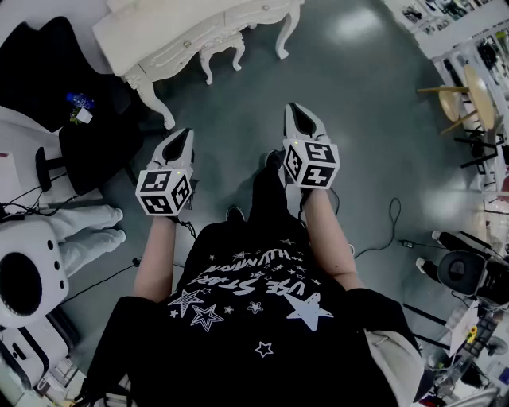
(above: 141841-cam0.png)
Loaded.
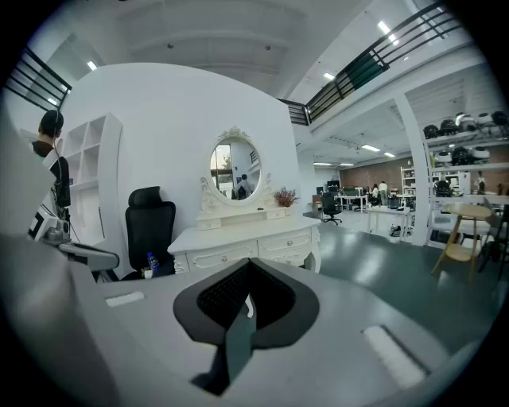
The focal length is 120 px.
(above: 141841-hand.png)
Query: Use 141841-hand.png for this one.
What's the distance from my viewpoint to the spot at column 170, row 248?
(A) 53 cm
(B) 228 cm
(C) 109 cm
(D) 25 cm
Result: (A)
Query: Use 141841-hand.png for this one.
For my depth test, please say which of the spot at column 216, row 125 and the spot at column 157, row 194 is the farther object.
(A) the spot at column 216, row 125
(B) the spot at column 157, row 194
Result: (A)
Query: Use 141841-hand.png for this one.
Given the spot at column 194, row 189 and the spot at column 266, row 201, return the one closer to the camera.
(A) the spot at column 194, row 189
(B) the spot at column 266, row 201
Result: (A)
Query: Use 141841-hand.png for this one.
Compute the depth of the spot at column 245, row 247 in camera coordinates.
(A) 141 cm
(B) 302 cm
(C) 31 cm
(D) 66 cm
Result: (D)
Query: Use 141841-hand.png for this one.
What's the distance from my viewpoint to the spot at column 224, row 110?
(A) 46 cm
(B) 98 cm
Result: (B)
